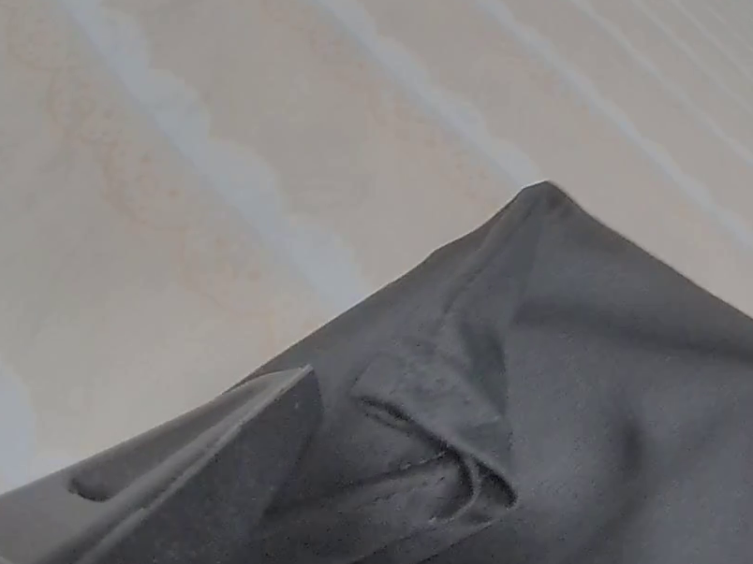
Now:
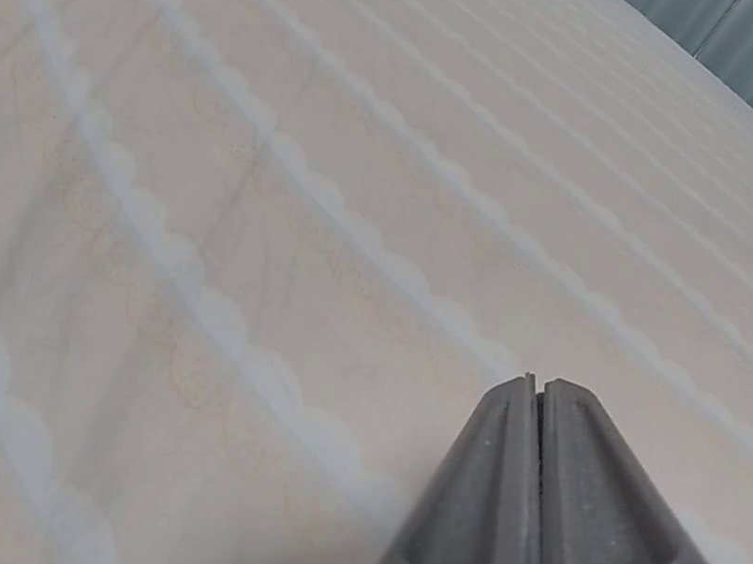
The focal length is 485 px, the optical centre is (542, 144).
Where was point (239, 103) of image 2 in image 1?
out of view
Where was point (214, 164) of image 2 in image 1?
out of view
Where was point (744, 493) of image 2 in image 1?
[638, 82]
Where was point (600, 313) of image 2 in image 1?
out of view
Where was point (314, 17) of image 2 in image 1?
out of view
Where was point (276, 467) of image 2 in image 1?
out of view
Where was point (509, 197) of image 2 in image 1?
out of view
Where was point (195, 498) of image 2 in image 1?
out of view
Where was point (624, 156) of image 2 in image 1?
out of view
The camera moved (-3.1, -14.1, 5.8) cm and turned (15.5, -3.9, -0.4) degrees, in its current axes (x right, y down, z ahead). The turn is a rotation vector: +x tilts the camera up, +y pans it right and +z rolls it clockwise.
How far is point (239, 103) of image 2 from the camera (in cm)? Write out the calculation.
Match in image 1: out of view, so can't triangulate
Depth by eye: about 22.6 cm
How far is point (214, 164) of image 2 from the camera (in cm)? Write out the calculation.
Match in image 1: out of view, so can't triangulate
Depth by eye: about 19.1 cm
